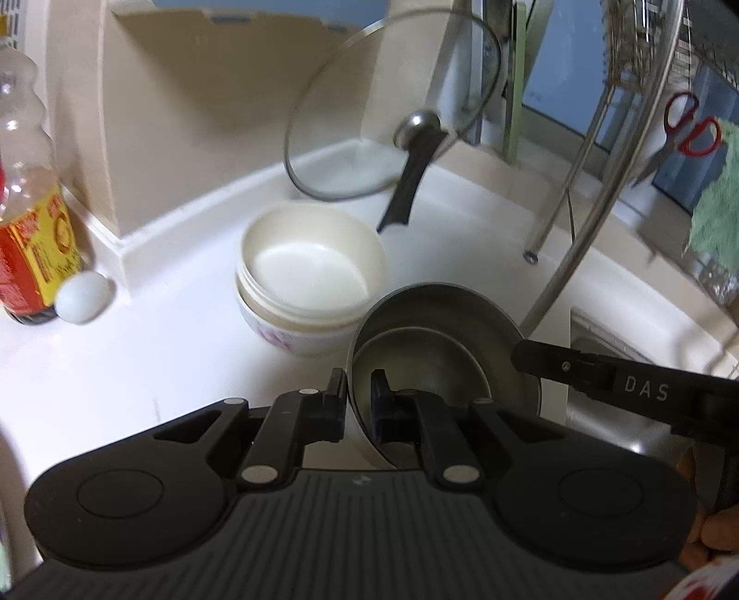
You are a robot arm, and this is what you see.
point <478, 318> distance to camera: 19.9 centimeters
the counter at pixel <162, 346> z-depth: 26.5 centimeters
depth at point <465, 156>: 53.7 centimeters
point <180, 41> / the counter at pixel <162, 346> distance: 26.9 centimeters
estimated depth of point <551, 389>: 33.0 centimeters
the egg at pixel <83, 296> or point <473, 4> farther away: point <473, 4>
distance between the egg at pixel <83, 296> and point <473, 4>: 65.0 centimeters
